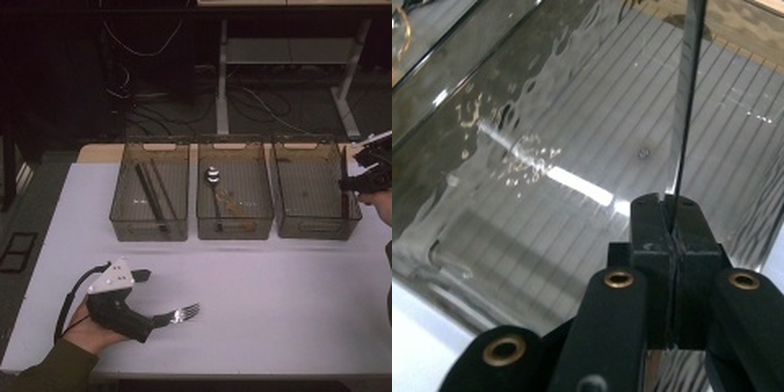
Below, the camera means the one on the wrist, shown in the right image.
Of the spot at <733, 248> and the spot at <640, 112>, which has the smaller depth?
the spot at <733, 248>
The spot at <714, 265> vs the spot at <629, 188>, which is nearer the lens?
the spot at <714, 265>
Where along the depth axis is the spot at <678, 299>, counting from the camera, in millimetres?
79 mm
How far apart, point to point, are the spot at <629, 188> and the spot at <678, 299>, in millimetres?
148 mm
